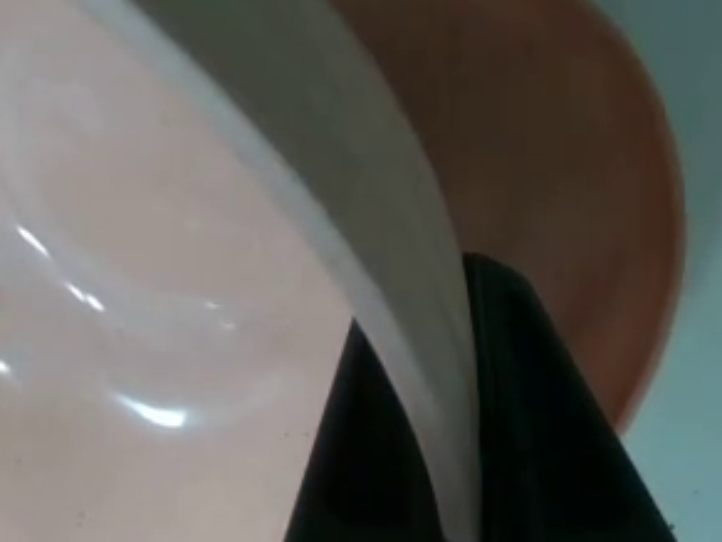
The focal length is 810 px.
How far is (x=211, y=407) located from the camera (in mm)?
160

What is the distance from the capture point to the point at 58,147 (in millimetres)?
144

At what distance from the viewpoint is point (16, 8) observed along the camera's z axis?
0.419ft

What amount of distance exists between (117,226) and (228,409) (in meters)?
0.04

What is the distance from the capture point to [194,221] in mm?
145

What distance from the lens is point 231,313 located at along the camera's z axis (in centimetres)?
15.3

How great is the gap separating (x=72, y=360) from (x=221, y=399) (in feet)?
0.11

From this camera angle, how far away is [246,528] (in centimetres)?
15.3

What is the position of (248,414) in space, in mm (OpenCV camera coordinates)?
(-22, 28, 156)

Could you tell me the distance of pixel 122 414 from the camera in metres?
0.17

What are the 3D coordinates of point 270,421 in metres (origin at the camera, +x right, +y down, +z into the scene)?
(-0.017, 0.029, 0.154)

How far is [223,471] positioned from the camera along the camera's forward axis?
158 mm

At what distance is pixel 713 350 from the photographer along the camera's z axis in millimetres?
186

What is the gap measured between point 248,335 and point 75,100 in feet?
0.17

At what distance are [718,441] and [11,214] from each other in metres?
0.16

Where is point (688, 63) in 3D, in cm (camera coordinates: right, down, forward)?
(8.5, -5.4, 20.9)
